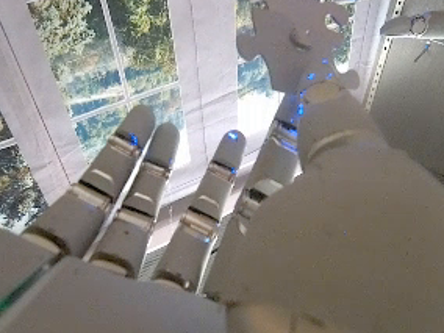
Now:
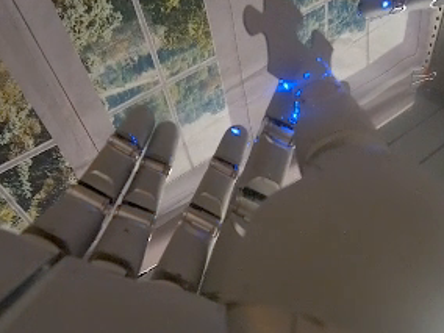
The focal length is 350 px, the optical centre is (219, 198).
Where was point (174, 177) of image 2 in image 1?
hidden
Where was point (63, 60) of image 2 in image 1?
[34, 65]
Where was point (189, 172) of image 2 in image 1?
hidden
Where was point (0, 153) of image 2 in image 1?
out of view
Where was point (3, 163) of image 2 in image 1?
out of view
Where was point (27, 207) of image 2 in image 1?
out of view
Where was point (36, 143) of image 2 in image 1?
out of view
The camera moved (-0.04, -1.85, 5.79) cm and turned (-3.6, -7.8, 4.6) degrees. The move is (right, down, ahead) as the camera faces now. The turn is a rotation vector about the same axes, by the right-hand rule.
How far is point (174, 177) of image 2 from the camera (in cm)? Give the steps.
Match in image 1: hidden, so can't triangulate
Depth by eye ≈ 77.3 cm
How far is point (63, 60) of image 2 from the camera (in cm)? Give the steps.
Match in image 1: (34, 65)
Lens distortion: small, but non-square pixels can throw off triangulation
Depth by eye ≈ 54.4 cm
